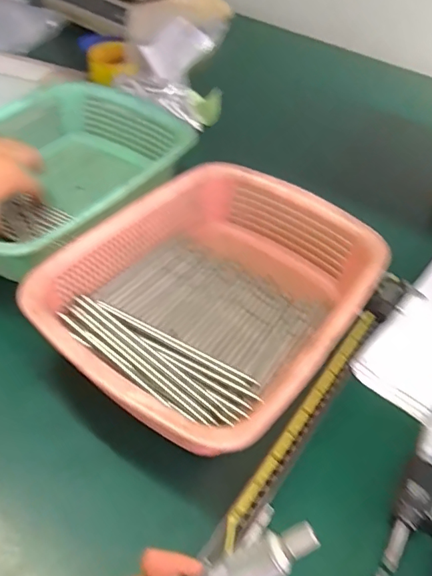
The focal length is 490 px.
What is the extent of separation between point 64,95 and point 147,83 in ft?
0.559

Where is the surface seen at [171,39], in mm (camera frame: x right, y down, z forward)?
(-71, -403, 768)

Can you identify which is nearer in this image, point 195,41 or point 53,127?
point 53,127

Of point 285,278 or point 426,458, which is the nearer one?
point 426,458

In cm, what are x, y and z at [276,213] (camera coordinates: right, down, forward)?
(6.6, -8.2, 53.8)

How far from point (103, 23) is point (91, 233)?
60.7cm

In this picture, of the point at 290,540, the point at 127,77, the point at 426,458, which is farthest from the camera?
the point at 127,77

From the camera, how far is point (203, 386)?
0.399m

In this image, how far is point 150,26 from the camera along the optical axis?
0.856 metres

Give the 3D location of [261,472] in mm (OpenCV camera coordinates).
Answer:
(33, 136, 380)

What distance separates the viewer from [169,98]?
0.730m

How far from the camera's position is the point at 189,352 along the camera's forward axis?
420 mm

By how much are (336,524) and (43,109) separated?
1.851 ft

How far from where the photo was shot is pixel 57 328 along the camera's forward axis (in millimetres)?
370

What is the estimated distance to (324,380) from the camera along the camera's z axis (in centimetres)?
44.6

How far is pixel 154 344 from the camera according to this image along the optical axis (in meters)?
0.420

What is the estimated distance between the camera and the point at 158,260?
49.8cm

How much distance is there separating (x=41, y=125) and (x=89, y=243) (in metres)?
0.276

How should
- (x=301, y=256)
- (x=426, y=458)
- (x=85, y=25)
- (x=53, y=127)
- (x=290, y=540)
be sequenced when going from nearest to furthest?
(x=290, y=540) < (x=426, y=458) < (x=301, y=256) < (x=53, y=127) < (x=85, y=25)

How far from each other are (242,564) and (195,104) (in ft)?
2.217

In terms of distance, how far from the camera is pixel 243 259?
1.834 ft

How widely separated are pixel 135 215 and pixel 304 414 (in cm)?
23.8

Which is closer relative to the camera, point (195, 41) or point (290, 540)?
point (290, 540)
